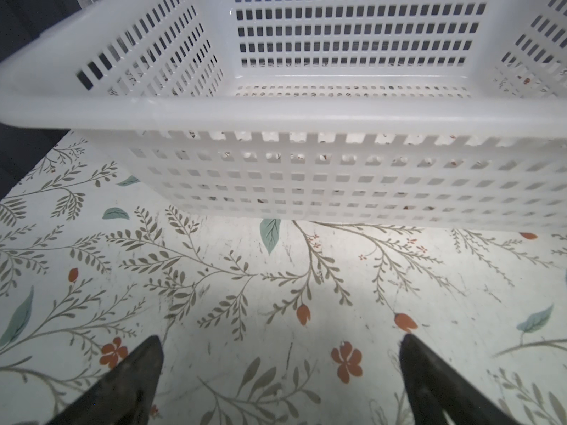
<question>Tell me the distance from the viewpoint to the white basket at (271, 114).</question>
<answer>Measured from the camera, the white basket at (271, 114) is 7.7 cm away.</answer>
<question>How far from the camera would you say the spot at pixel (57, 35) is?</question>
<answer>From the viewpoint of this photo, the spot at pixel (57, 35) is 11.8 cm away.</answer>
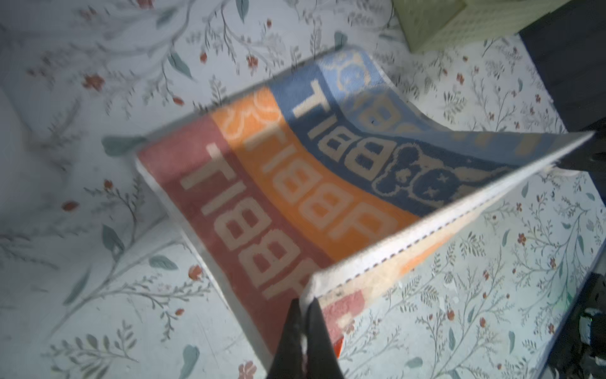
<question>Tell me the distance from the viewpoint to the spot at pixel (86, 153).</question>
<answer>Measured from the camera, the spot at pixel (86, 153) is 17.1 cm away.</answer>
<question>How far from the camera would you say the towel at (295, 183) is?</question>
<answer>From the viewpoint of this photo, the towel at (295, 183) is 19.9 cm away.</answer>
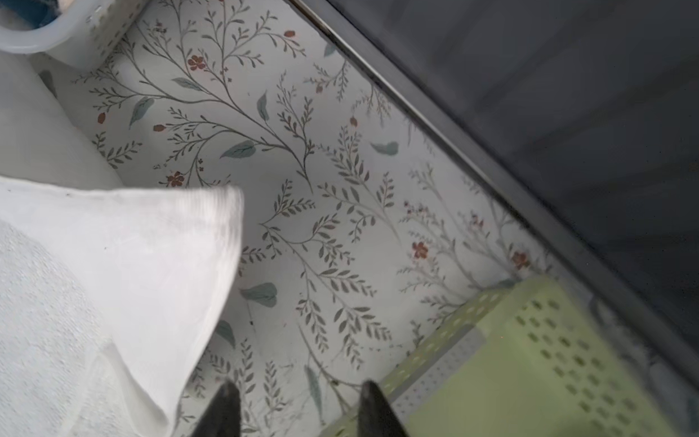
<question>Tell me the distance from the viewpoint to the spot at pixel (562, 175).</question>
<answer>Measured from the camera, the spot at pixel (562, 175) is 36.1 cm away.</answer>
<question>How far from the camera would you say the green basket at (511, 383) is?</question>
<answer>From the viewpoint of this photo, the green basket at (511, 383) is 34.3 cm away.</answer>
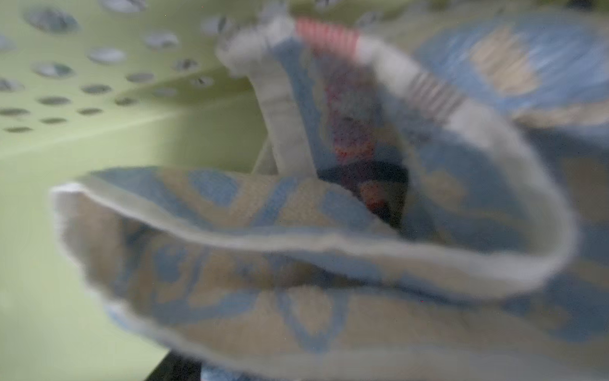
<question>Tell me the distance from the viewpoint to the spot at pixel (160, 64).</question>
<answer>Measured from the camera, the spot at pixel (160, 64) is 7.3 cm away.</answer>
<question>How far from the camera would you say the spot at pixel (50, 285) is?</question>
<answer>From the viewpoint of this photo, the spot at pixel (50, 285) is 11.9 cm away.</answer>
